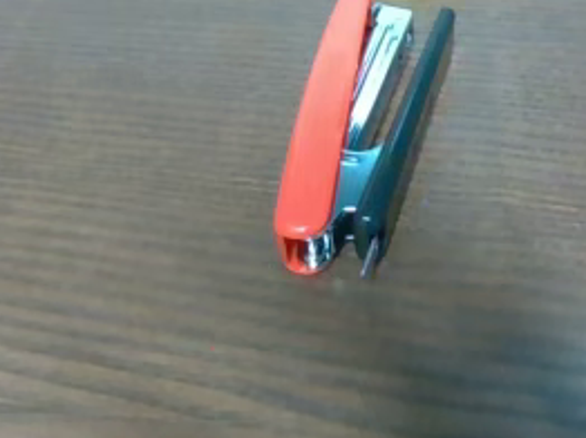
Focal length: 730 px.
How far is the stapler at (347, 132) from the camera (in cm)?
22.0
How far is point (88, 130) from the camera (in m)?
0.24
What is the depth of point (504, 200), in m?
0.22
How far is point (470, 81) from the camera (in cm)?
24.3
